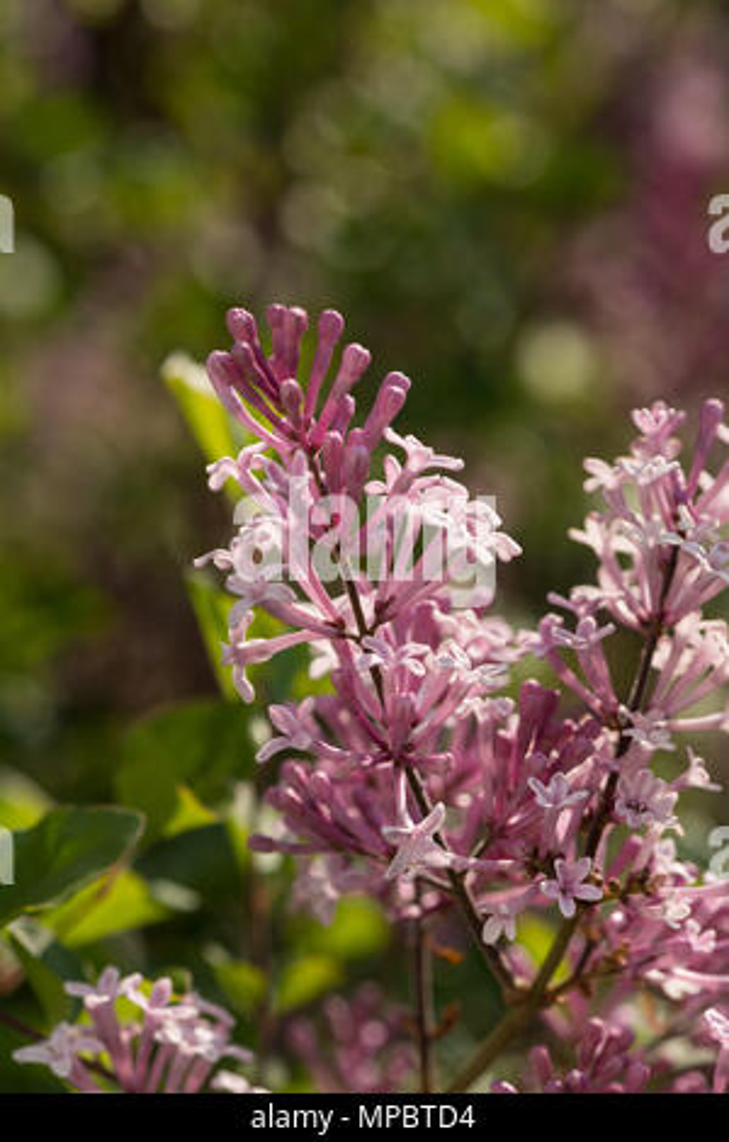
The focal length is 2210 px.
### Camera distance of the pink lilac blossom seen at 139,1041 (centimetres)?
31.3

